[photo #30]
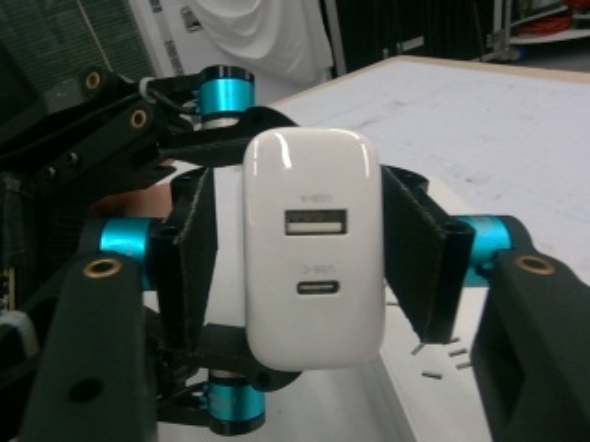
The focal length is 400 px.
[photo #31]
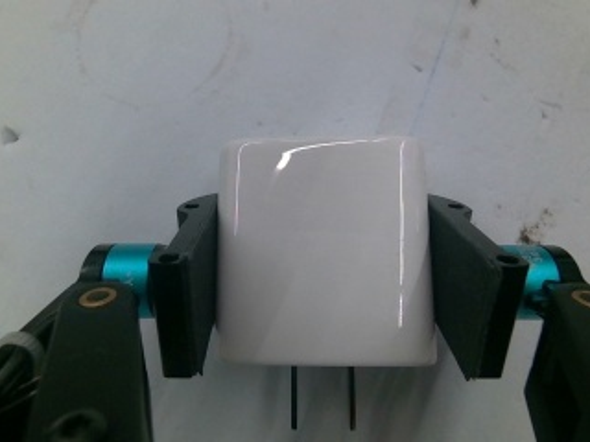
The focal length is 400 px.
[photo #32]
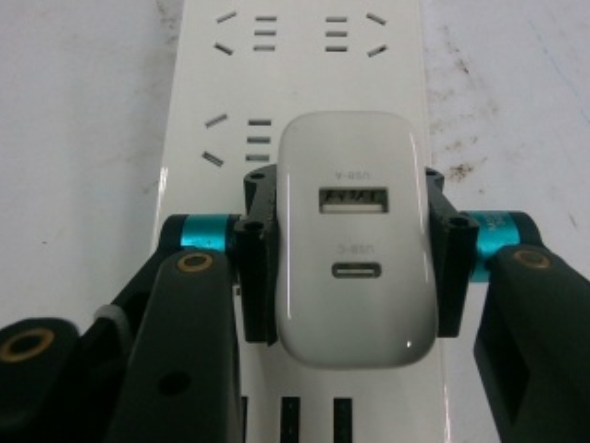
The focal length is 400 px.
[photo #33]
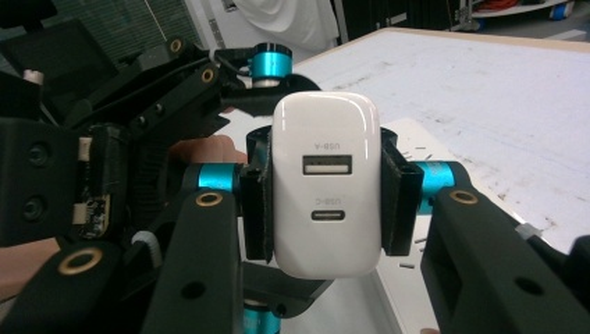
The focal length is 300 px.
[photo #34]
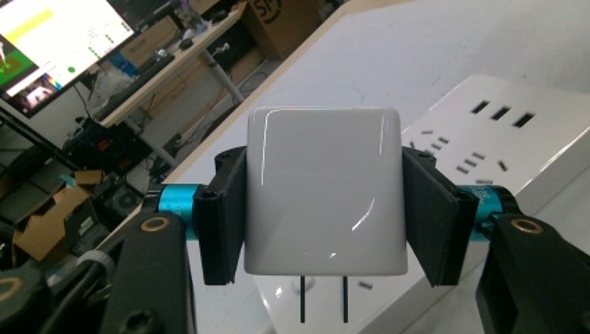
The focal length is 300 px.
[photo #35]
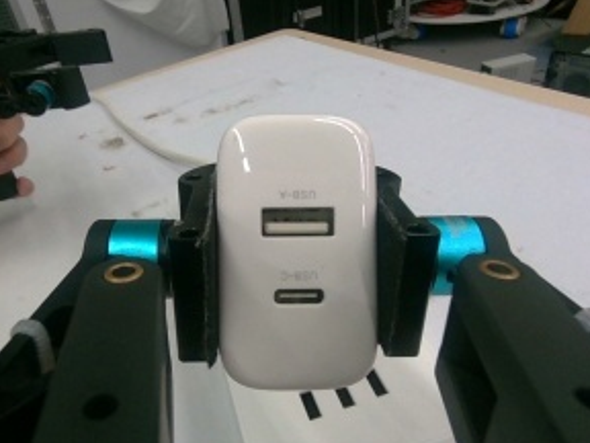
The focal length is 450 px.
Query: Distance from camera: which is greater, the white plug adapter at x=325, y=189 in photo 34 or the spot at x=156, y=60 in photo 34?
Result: The spot at x=156, y=60 in photo 34.
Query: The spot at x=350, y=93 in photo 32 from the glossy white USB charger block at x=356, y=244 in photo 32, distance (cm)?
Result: 6.3 centimetres.
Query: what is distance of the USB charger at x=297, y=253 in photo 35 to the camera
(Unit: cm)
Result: 9.6 centimetres.
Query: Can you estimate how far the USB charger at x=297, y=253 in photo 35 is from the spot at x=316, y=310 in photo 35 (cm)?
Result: 1.3 centimetres.
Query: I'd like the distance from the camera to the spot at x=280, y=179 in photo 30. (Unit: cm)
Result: 7.5 centimetres.
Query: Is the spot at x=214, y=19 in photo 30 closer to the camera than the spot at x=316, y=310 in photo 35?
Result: No.
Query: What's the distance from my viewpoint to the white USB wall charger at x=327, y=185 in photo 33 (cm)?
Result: 9.5 centimetres.
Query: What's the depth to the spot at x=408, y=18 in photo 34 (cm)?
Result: 39.8 centimetres.
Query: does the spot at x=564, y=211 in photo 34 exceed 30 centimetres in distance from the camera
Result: No.
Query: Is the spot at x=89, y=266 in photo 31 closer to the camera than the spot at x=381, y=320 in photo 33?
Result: Yes.
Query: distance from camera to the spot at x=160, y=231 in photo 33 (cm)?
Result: 7.4 centimetres.
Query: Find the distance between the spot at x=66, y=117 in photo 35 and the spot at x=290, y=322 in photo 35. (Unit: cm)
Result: 52.6 centimetres.
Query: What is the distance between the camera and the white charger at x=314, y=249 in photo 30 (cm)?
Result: 7.5 centimetres.
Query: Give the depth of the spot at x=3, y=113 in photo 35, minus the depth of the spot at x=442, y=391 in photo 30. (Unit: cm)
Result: 8.2 centimetres.
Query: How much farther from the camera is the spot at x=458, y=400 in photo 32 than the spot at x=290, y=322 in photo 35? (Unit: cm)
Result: 3.6 centimetres.
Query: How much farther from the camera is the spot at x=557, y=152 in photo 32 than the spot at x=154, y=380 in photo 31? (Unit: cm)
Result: 5.1 centimetres.
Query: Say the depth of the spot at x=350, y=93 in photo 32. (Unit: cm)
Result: 13.3 centimetres.
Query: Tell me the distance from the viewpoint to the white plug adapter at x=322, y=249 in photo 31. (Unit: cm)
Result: 7.7 centimetres.
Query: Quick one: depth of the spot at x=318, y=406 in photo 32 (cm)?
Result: 10.6 centimetres.
